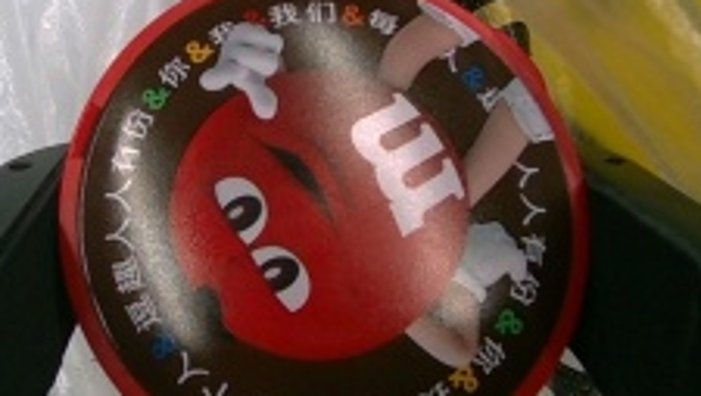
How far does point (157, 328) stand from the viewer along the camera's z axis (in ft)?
0.242

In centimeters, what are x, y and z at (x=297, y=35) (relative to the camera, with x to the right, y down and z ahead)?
(-0.6, -1.8, 7.2)

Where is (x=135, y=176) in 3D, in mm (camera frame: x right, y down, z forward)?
(-22, -2, 68)

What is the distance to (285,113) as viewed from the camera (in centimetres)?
7.2

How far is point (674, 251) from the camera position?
69mm

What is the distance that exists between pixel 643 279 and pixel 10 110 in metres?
0.132

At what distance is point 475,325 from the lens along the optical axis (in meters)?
0.081

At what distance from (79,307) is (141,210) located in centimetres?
1.1

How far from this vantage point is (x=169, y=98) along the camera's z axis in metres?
0.070

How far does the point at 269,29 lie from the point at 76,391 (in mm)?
104

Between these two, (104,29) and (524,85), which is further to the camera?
(104,29)

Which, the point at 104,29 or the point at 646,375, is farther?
the point at 104,29

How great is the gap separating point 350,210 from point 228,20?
1.00 inches

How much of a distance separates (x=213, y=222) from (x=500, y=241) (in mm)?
33

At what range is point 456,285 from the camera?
0.081 meters

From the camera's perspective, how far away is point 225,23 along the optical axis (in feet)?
0.235

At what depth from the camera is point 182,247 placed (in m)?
0.075

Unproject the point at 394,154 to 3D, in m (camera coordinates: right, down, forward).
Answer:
(0.005, -0.005, 0.080)

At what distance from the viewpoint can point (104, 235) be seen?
0.066 meters

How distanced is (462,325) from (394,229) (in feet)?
0.043

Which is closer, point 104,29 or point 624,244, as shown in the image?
point 624,244
